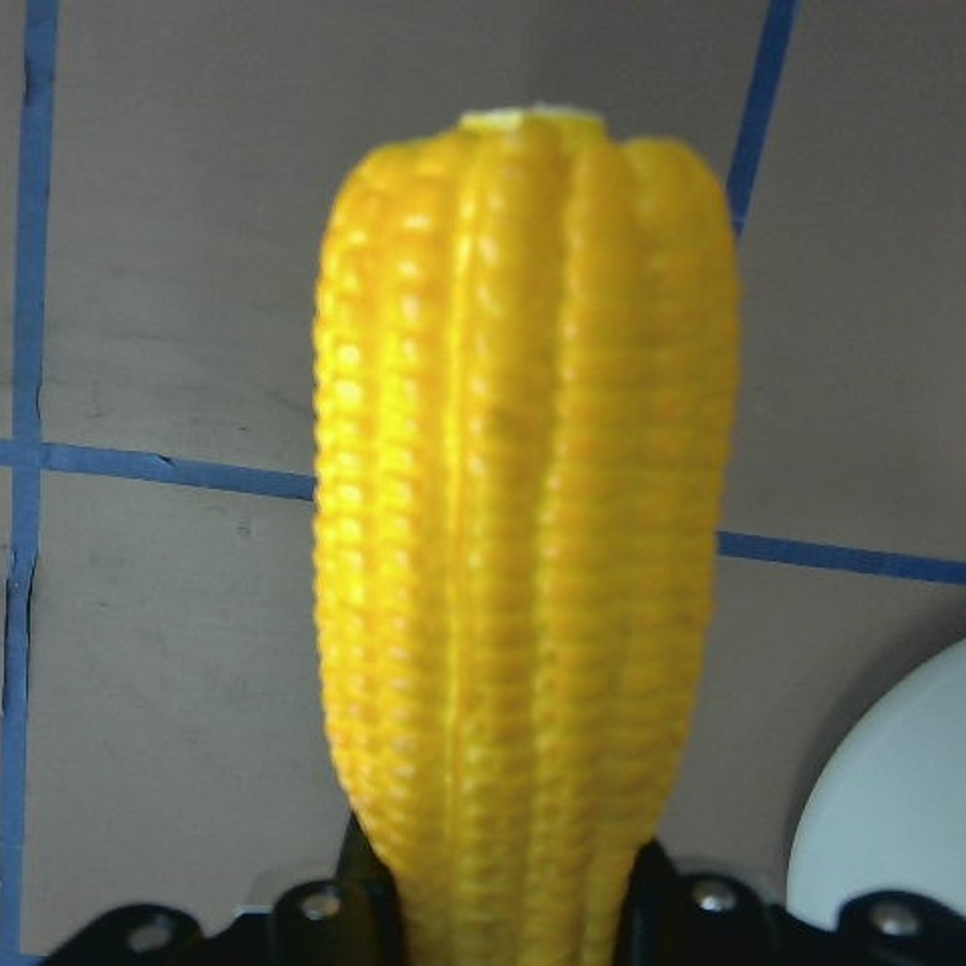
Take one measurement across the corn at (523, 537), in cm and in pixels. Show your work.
Real size: about 4.8 cm
Edge pixels: (316, 537), (713, 537)
Size in pixels = 713 - 316 = 397 px
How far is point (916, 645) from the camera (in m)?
0.387
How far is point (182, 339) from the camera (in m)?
0.332
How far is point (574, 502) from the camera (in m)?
0.100
